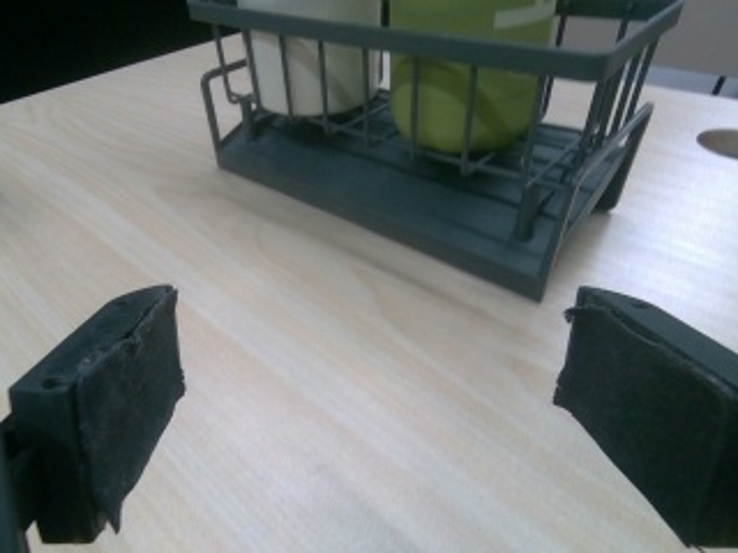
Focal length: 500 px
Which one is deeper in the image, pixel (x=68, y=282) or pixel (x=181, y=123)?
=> Pixel (x=181, y=123).
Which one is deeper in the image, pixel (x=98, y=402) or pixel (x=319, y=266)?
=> Pixel (x=319, y=266).
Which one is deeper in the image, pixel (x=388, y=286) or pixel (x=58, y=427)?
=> Pixel (x=388, y=286).
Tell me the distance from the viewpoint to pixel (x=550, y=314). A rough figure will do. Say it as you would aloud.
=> Twenty-two centimetres.
